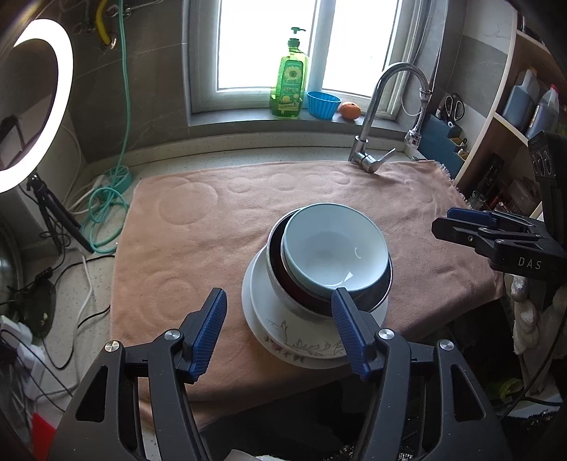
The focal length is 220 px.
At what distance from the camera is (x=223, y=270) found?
1.036ft

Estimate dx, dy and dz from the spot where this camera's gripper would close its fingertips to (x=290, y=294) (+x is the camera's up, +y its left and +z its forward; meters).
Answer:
(-0.018, -0.010, 0.060)

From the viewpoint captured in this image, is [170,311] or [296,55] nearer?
[170,311]

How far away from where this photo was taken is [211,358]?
236mm

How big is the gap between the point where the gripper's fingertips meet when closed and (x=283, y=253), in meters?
0.08

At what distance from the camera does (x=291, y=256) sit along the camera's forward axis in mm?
204

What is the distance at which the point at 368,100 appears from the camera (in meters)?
0.71

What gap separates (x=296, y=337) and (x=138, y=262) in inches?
10.63

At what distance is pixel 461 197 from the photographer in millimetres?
502

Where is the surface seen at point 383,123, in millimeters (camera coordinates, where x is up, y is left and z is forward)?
(433, -401, 690)

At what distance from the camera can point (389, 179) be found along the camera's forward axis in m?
0.51

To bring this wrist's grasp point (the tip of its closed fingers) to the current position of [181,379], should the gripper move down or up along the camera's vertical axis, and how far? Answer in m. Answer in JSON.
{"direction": "down", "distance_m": 0.019}

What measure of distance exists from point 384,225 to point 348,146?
383 mm

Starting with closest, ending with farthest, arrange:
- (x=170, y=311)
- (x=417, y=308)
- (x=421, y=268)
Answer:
(x=170, y=311) < (x=417, y=308) < (x=421, y=268)

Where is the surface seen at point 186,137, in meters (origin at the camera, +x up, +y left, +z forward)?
(0.273, 0.261, 0.525)

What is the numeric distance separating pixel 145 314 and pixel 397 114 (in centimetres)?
102.9

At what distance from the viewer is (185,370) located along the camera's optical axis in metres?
0.06

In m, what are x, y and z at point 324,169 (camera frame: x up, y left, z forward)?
(0.161, -0.110, 0.506)

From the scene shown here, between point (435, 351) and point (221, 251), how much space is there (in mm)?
314

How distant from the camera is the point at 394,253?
36.8 cm

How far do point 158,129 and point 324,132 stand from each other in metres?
0.50

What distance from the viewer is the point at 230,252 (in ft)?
1.10

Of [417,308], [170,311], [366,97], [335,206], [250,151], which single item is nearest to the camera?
[335,206]

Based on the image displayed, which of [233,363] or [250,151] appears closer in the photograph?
[233,363]

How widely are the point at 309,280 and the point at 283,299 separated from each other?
1.51 inches

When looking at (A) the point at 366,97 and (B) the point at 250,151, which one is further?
(A) the point at 366,97

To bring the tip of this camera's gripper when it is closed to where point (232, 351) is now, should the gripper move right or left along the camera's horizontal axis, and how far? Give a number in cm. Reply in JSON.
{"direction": "left", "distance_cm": 6.0}
